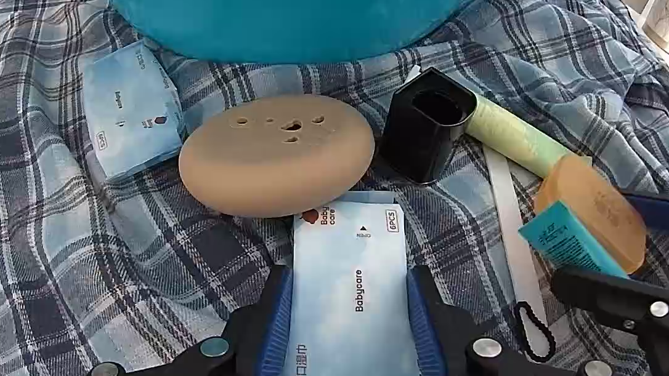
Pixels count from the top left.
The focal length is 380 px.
Input: The arm sets a ruler down so it separates the tan round sponge seen at 276,153 from the pale green tube seen at 520,138. Which side of the ruler is the tan round sponge seen at 276,153 on in the image, left or right?
[A] left
[B] right
Output: A
Input: For someone standing opposite the camera and facing it, is the black cup seen at 427,125 to their right or left of the tan round sponge seen at 276,153?
[A] right
[B] left
Output: B
